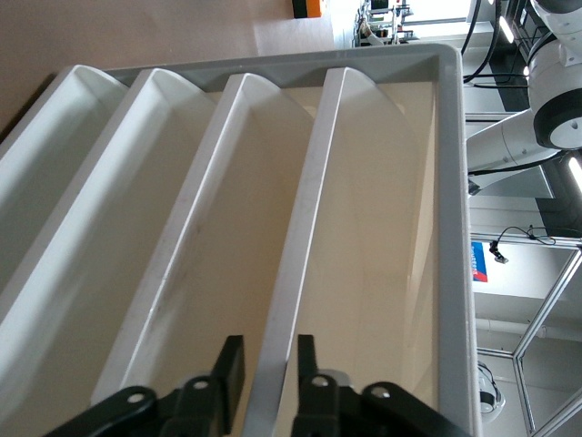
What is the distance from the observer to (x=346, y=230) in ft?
0.879

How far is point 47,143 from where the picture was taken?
0.242 m

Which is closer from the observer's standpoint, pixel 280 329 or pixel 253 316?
pixel 280 329

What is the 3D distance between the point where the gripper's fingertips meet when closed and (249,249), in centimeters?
7.6

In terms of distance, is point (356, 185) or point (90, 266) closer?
point (90, 266)

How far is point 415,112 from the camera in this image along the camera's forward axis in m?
0.226

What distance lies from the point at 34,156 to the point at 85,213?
0.076m

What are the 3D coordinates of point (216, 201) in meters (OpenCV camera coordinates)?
(-0.044, -0.012, 0.202)

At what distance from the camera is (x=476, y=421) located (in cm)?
10.9

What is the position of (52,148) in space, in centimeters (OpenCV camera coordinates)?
(-16.9, -5.2, 24.5)

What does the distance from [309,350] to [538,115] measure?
0.561 m

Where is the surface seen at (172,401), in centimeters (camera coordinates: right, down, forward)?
(-4.0, 5.9, 11.5)

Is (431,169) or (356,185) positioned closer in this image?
(431,169)

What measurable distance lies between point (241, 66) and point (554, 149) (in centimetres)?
54.0

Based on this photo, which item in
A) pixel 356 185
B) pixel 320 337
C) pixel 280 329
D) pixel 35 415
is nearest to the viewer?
pixel 280 329

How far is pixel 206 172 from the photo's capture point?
189mm

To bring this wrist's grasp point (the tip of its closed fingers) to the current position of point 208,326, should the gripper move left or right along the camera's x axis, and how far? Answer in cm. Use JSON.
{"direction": "left", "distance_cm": 3.5}

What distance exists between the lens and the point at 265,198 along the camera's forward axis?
0.242 metres

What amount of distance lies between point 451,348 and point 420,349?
47 millimetres

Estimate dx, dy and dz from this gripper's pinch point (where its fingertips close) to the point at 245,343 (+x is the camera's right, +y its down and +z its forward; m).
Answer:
(-0.018, 0.010, 0.046)

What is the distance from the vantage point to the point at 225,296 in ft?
0.659

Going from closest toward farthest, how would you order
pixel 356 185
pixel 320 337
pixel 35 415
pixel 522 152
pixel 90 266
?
pixel 35 415
pixel 90 266
pixel 320 337
pixel 356 185
pixel 522 152

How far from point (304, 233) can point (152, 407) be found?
8.9 cm

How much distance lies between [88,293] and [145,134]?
0.108 meters

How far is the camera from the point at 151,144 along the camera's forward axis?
24.2cm

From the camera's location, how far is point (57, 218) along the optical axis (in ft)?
0.621

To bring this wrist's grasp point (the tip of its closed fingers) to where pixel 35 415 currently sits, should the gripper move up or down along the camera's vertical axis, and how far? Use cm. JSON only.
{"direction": "down", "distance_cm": 3.3}
